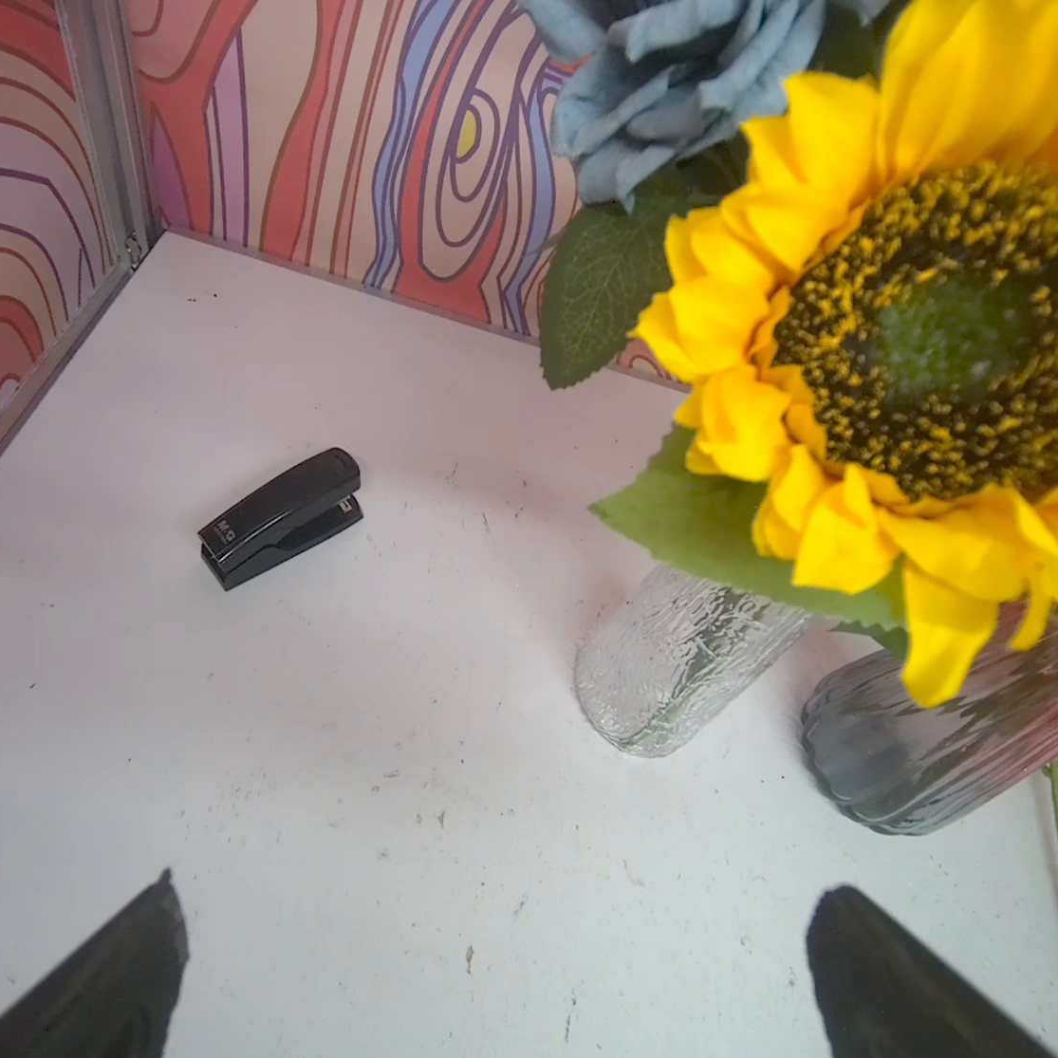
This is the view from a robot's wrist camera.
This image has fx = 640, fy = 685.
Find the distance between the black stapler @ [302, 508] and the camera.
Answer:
0.383 meters.
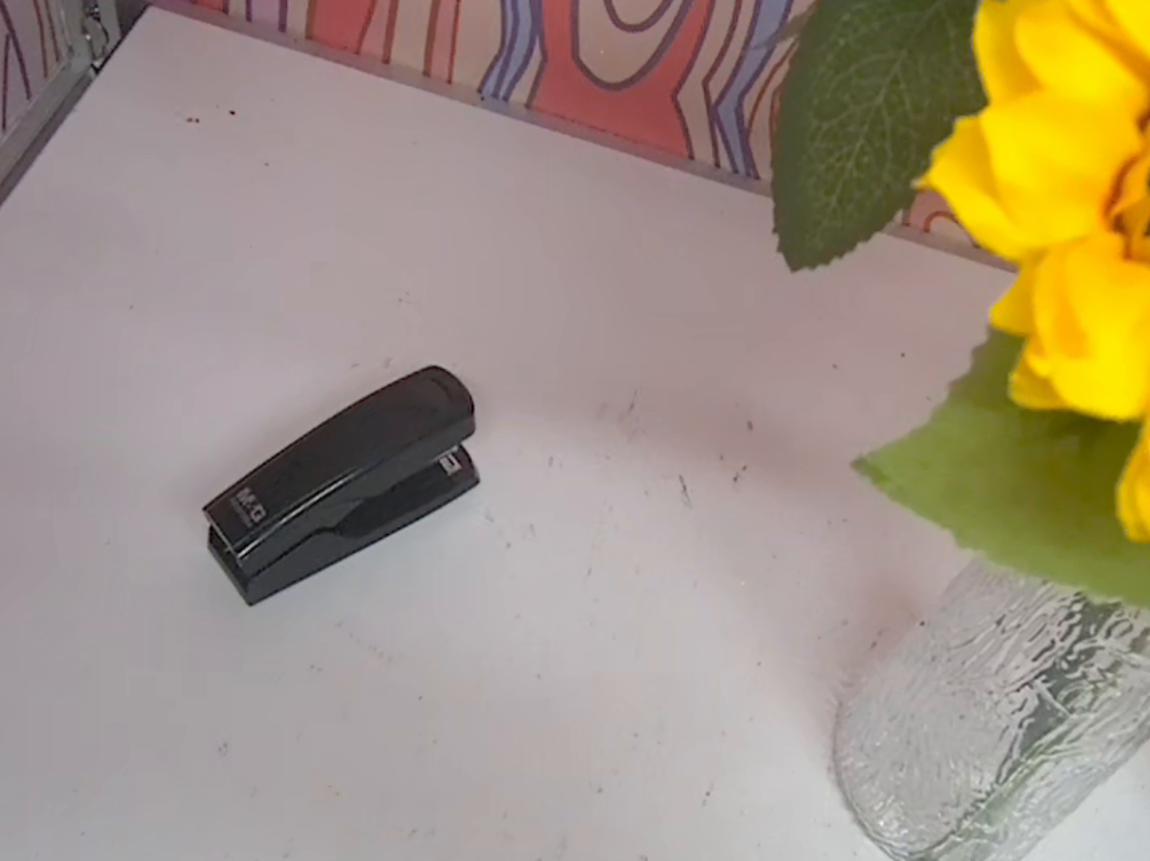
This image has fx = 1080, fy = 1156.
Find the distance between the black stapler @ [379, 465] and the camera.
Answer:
0.386 meters.
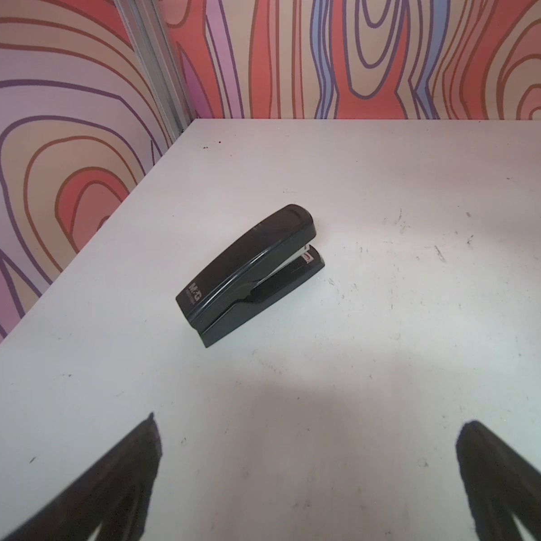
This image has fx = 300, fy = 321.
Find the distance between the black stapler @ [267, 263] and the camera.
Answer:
0.194 meters.
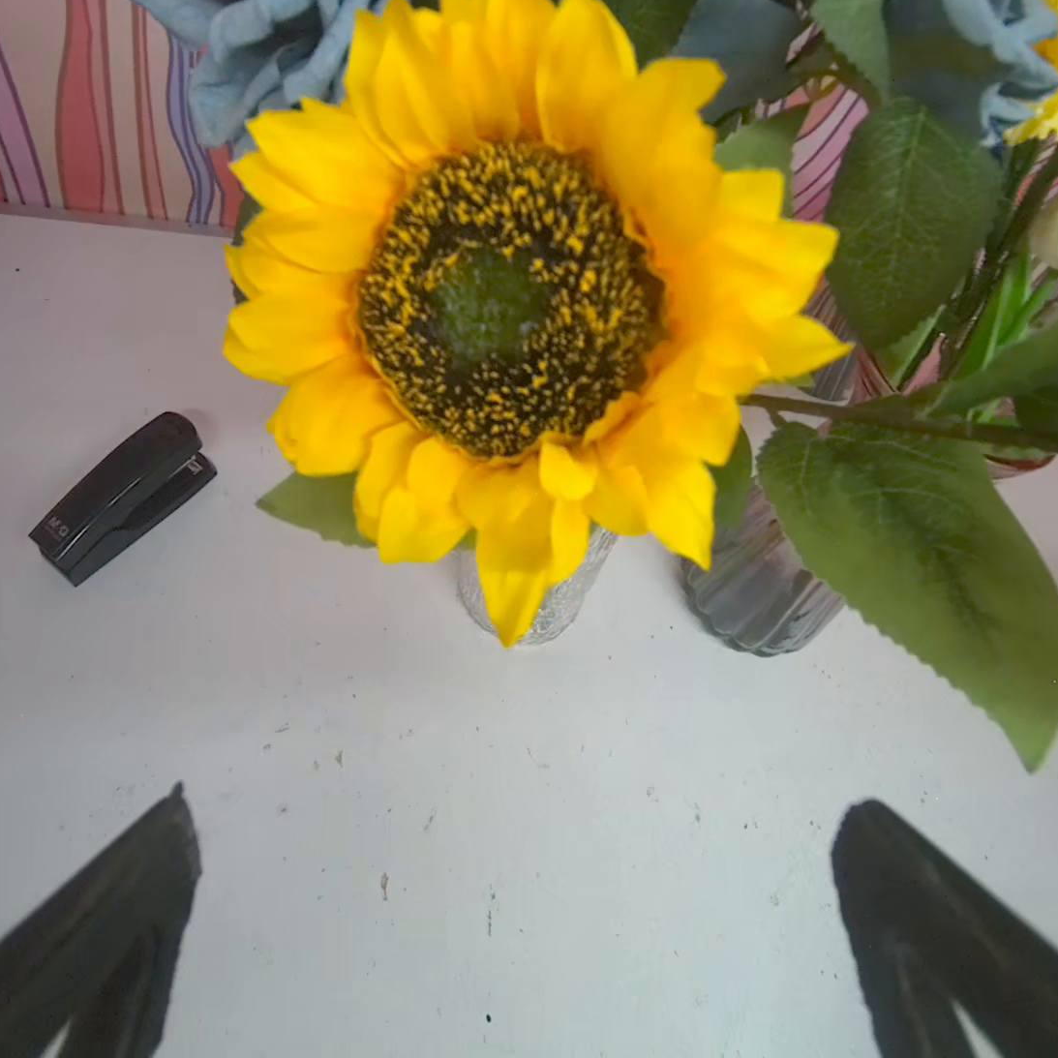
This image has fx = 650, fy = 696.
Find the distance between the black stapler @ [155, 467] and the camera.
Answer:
0.380 meters.
